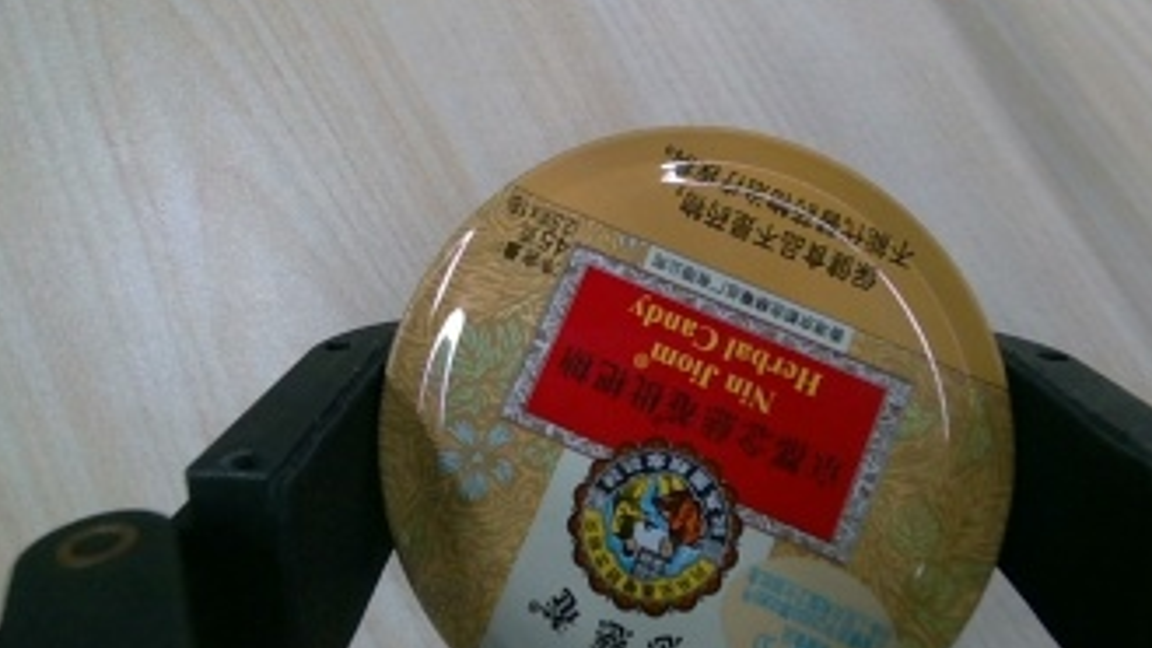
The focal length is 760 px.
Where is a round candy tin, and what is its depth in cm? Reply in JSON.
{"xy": [695, 460], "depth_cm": 7.8}
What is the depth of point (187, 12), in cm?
13.0
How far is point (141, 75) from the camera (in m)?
0.128
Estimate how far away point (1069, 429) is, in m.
0.075
